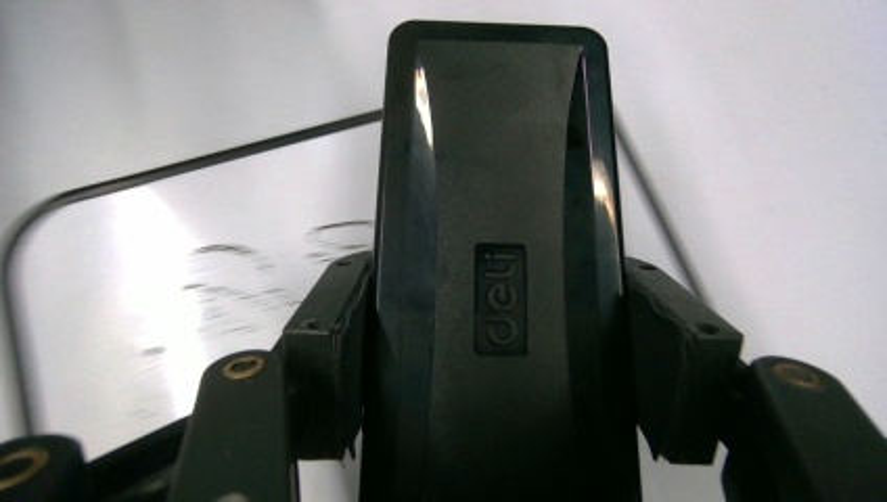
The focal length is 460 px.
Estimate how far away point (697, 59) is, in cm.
15.1
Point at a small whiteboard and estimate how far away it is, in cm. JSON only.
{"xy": [124, 293], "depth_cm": 10.7}
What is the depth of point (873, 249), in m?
0.141
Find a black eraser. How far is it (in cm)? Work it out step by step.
Position in the image: (492, 260)
Endpoints: (377, 260), (620, 260)
Apparent size = 620 - 377 = 243 px
True size ≈ 4.2 cm
Depth = focal length * true size / apparent size = 460 * 4.2 / 243 = 8.0 cm
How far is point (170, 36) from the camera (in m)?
0.128
